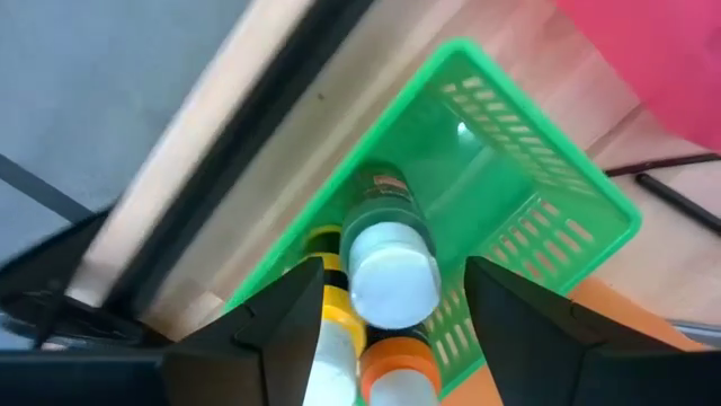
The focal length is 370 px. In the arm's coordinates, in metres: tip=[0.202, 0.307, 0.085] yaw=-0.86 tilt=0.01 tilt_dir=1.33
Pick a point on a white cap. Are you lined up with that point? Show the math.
White cap: at (391, 261)
Spot straight below the gripper: (397, 270)
Error right in the picture ~ -0.002 m
Error up in the picture ~ 0.006 m
Picture right, in the arm's axes = (cos(yaw), sin(yaw)) = (cos(-0.86), sin(-0.86)) = (0.652, -0.758)
Picture up, in the arm's axes = (-sin(yaw), cos(yaw)) = (0.758, 0.652)
Move = error right * picture right + error up * picture up = -0.002 * (0.652, -0.758) + 0.006 * (0.758, 0.652) = (0.003, 0.005) m
New position = tip + move = (0.202, 0.307) + (0.003, 0.005) = (0.205, 0.312) m
Length of the move = sqrt(0.003**2 + 0.005**2) = 0.006 m
Lined up (within 0.02 m)? 0.006 < 0.02, so yes
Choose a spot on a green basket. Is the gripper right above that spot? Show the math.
Green basket: at (522, 204)
Spot straight below the gripper: (397, 270)
Error right in the picture ~ 0.077 m
Error up in the picture ~ -0.012 m (as if seen from straight overhead; perspective puts the point's pixel above the landing spot)
Picture right, in the arm's axes = (cos(yaw), sin(yaw)) = (cos(-0.86), sin(-0.86)) = (0.652, -0.758)
Picture up, in the arm's axes = (-sin(yaw), cos(yaw)) = (0.758, 0.652)
Move = error right * picture right + error up * picture up = 0.077 * (0.652, -0.758) + (-0.012) * (0.758, 0.652) = (0.041, -0.066) m
New position = tip + move = (0.202, 0.307) + (0.041, -0.066) = (0.243, 0.241) m
Length of the move = sqrt(0.041**2 + (-0.066)**2) = 0.078 m
Lined up (within 0.02 m)? 0.078 >= 0.02, so no
